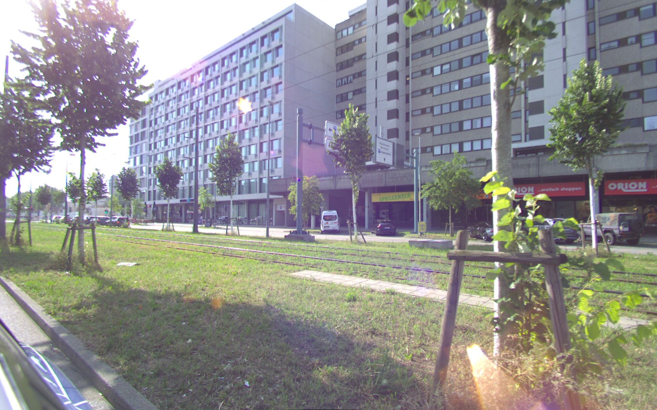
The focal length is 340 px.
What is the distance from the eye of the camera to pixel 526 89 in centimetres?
213

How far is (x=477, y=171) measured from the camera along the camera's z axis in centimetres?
3152

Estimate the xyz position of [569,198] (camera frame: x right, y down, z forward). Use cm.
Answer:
(2354, -49, 3267)

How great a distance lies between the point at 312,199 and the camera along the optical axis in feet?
125

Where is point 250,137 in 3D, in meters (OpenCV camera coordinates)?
(-12.12, -10.70, 56.64)

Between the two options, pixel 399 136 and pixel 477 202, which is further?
pixel 399 136

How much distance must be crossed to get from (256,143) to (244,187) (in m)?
7.51

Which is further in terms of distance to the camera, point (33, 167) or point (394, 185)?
point (394, 185)

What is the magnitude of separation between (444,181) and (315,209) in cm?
1486

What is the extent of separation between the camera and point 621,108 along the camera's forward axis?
11.6 metres

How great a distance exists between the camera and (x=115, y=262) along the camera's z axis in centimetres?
993

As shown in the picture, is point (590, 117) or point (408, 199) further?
point (408, 199)

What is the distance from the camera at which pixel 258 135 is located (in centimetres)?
5512

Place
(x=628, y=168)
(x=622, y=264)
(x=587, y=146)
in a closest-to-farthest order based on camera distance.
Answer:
(x=622, y=264) < (x=587, y=146) < (x=628, y=168)

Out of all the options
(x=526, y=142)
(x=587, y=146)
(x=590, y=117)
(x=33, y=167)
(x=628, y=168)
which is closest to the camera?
(x=590, y=117)

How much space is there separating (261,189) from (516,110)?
54138mm

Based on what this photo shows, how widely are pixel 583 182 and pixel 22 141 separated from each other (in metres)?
36.3

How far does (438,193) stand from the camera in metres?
27.8

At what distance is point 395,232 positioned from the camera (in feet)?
102

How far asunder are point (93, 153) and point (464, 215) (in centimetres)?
3719

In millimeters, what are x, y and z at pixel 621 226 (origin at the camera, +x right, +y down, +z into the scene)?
(18081, 1338, 20704)

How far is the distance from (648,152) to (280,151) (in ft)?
134

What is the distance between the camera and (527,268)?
9.14 metres
